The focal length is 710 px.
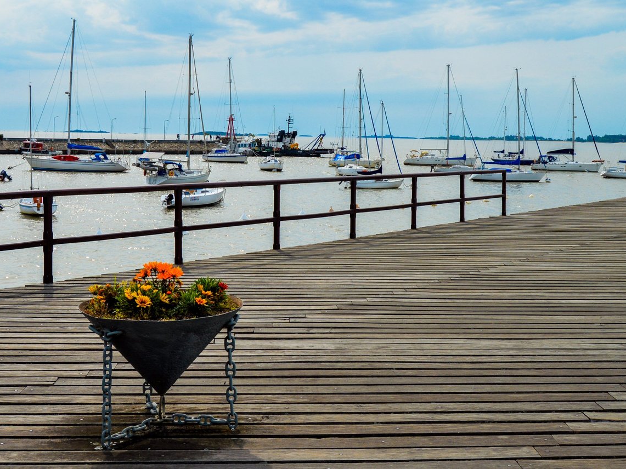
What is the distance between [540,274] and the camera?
758cm

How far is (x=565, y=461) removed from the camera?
3048 mm

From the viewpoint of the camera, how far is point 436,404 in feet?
12.0

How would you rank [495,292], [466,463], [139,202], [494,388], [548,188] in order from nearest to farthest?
[466,463]
[494,388]
[495,292]
[139,202]
[548,188]

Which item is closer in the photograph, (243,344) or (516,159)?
(243,344)

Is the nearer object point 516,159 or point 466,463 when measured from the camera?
point 466,463

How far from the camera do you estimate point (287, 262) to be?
26.8ft

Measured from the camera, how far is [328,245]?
31.7 ft

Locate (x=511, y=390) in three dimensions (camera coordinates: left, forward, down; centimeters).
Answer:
(-108, 388, 85)

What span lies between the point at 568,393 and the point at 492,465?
1.06 m

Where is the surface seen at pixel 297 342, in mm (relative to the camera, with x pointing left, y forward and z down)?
(103, 4801, 724)

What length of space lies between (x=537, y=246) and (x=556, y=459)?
7.19 meters

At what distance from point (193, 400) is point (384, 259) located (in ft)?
16.7

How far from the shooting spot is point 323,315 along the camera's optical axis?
5.57 meters

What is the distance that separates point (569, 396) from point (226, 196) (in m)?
52.5

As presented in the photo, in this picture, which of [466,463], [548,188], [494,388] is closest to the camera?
[466,463]

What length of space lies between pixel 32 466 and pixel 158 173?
165 ft

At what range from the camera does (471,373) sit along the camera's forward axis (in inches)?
164

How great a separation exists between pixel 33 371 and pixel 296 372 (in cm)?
151

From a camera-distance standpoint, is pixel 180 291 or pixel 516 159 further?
pixel 516 159

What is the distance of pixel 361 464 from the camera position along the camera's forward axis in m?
3.01

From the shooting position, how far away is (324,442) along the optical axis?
10.5 feet

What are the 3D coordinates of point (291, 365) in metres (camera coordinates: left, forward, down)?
(0.13, 4.28, 0.78)
